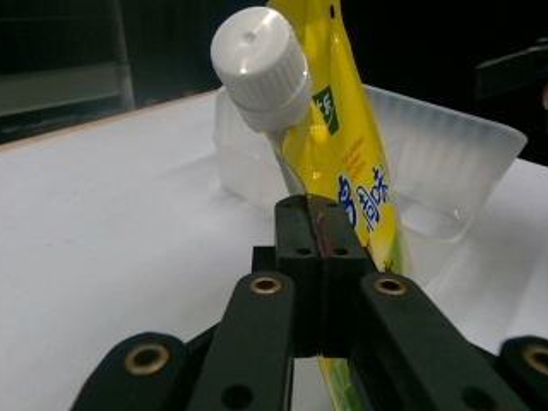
How far away from the viewer does the spot at (x=33, y=108) sit?
a: 0.550 metres
b: 0.338 metres
c: 0.896 metres
d: 1.458 metres
d: 1.458 metres
Order the spot at (x=115, y=262) and the spot at (x=170, y=206) by distance to the camera: which is closest?
a: the spot at (x=170, y=206)
b: the spot at (x=115, y=262)
b: the spot at (x=115, y=262)
Could you work out the distance between the spot at (x=170, y=206) and the spot at (x=84, y=65)?
a: 1.494 metres
b: 3.092 metres
c: 13.248 metres
d: 6.401 metres
a: 1.494 metres
Does the spot at (x=142, y=117) lie beyond 1 metre of the camera?
a: No
b: Yes
a: No
is the spot at (x=382, y=101) more distant from the lens than the spot at (x=84, y=65)
a: No
b: Yes
a: No
i need the depth for the spot at (x=180, y=369)
a: 0.209 metres
b: 0.132 metres
c: 0.084 metres
d: 0.053 metres
d: 0.053 metres
